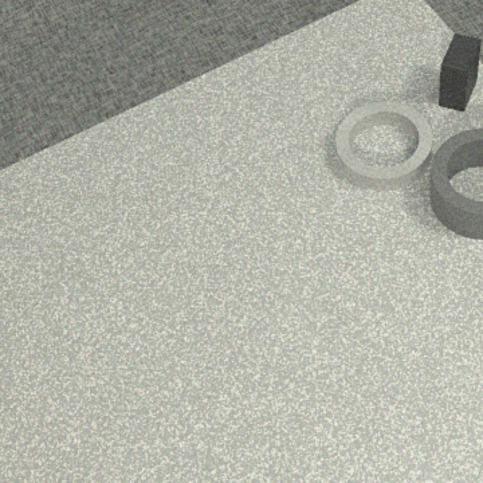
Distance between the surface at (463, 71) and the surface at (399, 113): 8.2 cm
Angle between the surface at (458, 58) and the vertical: 90°
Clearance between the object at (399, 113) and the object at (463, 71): 3.6 cm
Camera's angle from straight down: 32°
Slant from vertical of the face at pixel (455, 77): 0°
